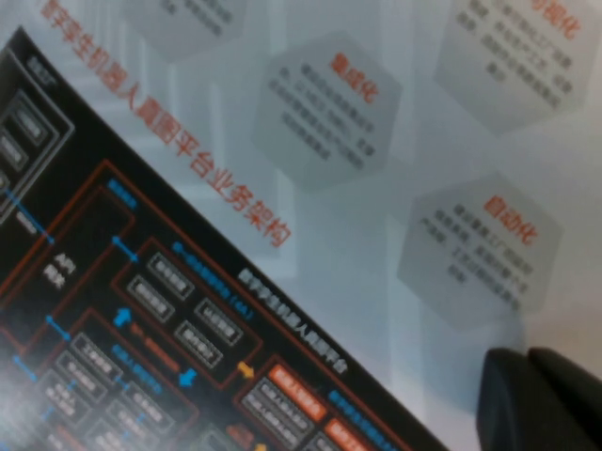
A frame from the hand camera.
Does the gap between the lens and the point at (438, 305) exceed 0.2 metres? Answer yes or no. no
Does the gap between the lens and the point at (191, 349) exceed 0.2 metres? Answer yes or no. no
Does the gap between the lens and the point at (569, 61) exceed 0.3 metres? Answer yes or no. no
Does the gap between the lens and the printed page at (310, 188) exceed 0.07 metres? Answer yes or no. yes
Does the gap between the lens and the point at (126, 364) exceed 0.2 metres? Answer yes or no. no
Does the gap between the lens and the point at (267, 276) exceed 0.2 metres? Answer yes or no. no
